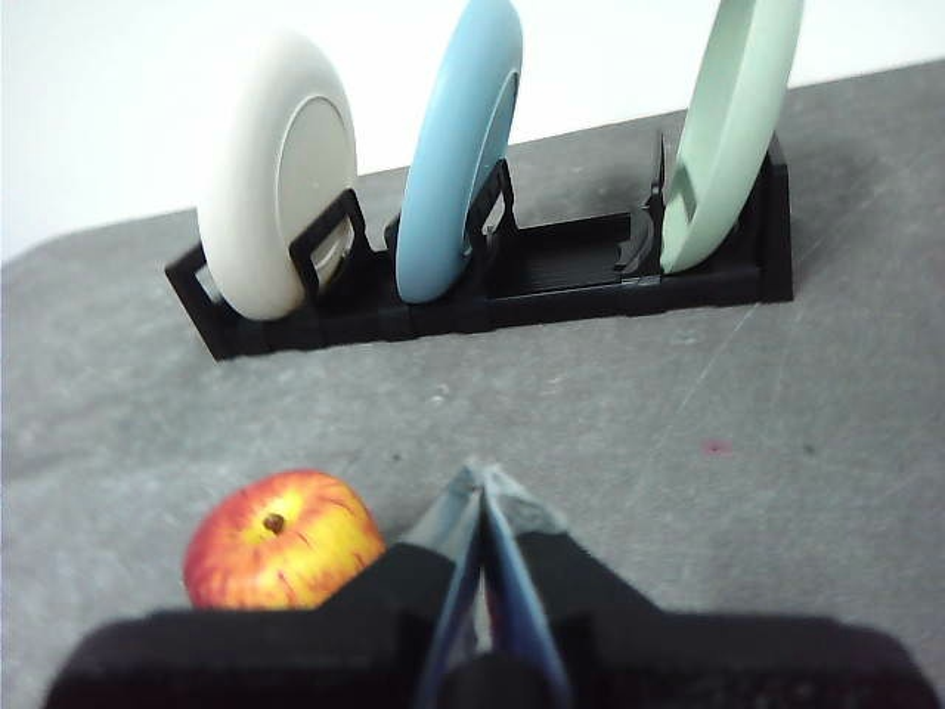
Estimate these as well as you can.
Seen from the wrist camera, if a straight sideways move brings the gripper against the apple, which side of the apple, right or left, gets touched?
Right
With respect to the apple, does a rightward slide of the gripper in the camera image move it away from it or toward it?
Away from it
